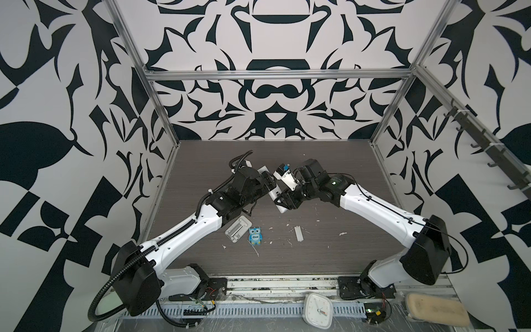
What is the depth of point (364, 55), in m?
0.903
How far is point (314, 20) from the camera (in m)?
0.801
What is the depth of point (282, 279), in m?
0.784
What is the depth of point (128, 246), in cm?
42.3
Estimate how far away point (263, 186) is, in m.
0.685
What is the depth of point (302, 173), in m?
0.637
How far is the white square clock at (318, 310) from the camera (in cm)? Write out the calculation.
Real size: about 9.8 cm
Endpoints: (303, 308), (333, 313)
Size in the image = sqrt((333 - 303)^2 + (313 - 308)^2) = 30 px
Focal length: about 210 px
Distance = focal length * real size / size in the image = 210 * 9.8 / 30 = 68.6 cm
